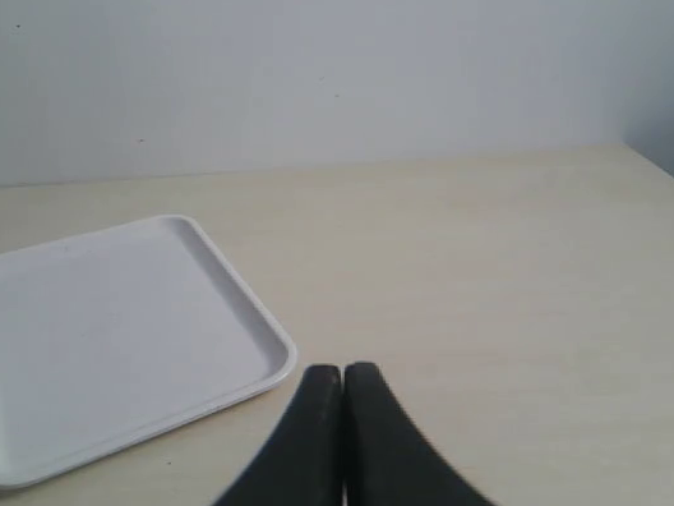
end effector lateral offset to the tray at (105, 337) (meters) = left: 0.16
forward end effector travel left to the tray at (105, 337) (meters) = 0.30
